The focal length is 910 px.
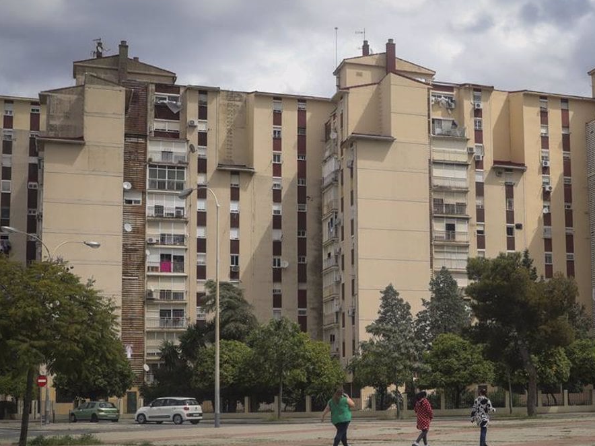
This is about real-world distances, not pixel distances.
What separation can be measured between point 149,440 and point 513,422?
18340 mm

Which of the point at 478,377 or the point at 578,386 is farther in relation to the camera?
the point at 578,386

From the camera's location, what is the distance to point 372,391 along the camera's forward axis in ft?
248

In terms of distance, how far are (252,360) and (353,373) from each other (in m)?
6.95

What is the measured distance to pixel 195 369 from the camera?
72979mm

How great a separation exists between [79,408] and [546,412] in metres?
31.2

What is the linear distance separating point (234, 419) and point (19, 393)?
137 ft

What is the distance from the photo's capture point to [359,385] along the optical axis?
72584mm

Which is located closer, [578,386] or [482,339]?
[482,339]

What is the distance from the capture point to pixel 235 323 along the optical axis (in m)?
74.4

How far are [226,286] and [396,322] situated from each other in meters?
18.2

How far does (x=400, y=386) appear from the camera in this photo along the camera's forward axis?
66.0 meters

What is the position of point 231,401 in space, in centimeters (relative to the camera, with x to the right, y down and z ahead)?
(-561, 1543, 7914)

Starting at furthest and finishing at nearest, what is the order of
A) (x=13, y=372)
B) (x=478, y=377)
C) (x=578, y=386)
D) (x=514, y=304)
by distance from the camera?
(x=578, y=386), (x=478, y=377), (x=514, y=304), (x=13, y=372)

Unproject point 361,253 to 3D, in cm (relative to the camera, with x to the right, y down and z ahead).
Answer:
(558, 273, 7926)

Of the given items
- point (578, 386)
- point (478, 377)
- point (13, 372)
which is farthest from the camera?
point (578, 386)

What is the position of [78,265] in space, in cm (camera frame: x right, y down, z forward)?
(-1852, 369, 8043)

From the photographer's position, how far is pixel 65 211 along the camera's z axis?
8128 cm

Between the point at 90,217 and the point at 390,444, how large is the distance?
189ft

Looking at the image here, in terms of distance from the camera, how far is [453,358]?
191 ft

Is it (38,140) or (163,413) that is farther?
(38,140)

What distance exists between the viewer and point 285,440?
31.7 meters

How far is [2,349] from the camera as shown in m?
24.1
